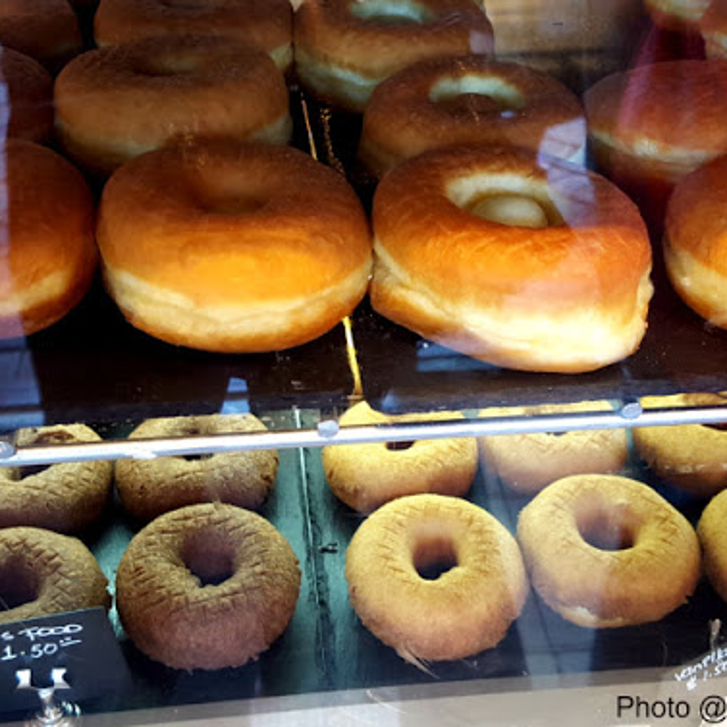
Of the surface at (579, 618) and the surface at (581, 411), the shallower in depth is the surface at (581, 411).
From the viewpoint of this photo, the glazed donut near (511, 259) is 49.3 cm away.
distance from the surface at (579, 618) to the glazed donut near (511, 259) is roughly 20.2 cm
